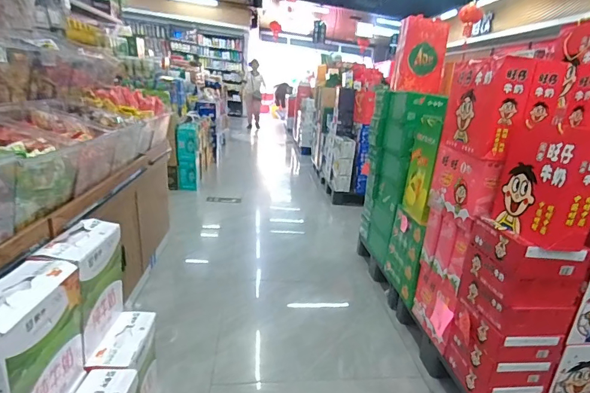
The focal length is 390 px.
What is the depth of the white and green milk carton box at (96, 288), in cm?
99.7
